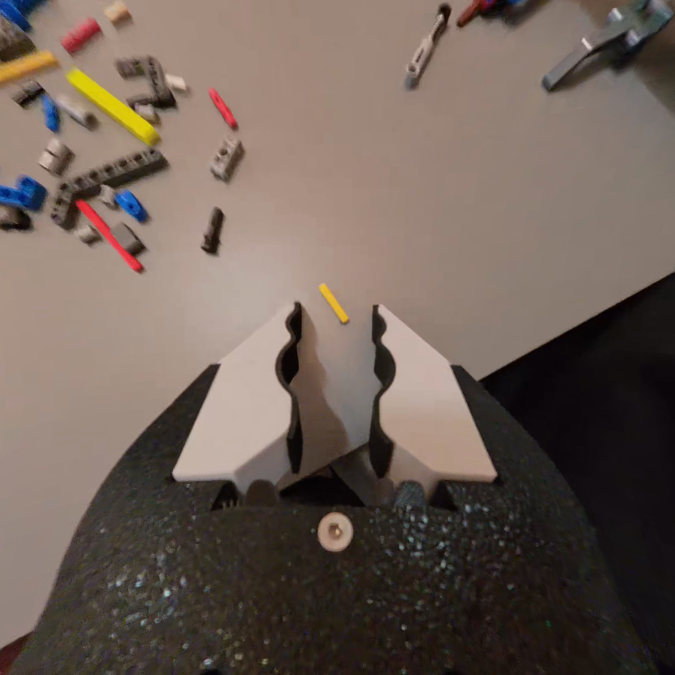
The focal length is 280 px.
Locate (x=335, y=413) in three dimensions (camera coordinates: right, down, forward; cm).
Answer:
(-0.1, 4.0, 15.0)

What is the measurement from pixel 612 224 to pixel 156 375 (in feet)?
0.894

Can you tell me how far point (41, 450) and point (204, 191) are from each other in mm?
160

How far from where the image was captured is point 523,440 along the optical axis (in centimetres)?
7.1

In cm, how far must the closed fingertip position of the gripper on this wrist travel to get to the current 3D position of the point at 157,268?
10.2

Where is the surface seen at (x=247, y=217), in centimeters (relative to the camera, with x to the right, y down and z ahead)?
(-5.1, -6.8, 16.1)

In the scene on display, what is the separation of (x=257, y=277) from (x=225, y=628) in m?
0.142

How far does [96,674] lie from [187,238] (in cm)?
16.6

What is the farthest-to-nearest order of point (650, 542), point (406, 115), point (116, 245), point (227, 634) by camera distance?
point (406, 115) > point (116, 245) > point (650, 542) > point (227, 634)

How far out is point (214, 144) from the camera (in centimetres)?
16.5

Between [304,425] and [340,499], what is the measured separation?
43 mm

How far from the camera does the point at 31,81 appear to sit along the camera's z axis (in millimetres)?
163

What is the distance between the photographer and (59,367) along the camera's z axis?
0.487ft

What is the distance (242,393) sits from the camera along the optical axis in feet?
0.274

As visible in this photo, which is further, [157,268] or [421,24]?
[421,24]

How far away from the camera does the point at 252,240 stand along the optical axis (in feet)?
0.524

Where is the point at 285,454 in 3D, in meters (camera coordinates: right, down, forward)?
(-0.013, 0.029, 0.071)

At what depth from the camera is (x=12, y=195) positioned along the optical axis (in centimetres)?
15.1

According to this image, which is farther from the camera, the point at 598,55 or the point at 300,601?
the point at 598,55

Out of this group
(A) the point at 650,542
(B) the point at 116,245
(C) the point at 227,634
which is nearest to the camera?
(C) the point at 227,634

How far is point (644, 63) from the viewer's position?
18.0 centimetres

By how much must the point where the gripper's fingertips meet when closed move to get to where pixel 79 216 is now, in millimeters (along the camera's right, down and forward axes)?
(-143, -52, 4)

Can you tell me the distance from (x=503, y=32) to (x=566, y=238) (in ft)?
0.458

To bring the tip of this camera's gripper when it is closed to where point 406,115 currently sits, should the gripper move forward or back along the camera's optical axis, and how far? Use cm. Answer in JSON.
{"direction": "forward", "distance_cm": 1.9}

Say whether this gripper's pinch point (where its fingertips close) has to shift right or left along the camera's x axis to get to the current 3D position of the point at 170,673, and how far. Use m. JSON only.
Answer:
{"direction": "left", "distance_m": 0.021}

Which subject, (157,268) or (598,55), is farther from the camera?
(598,55)

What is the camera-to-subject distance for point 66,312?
5.97 inches
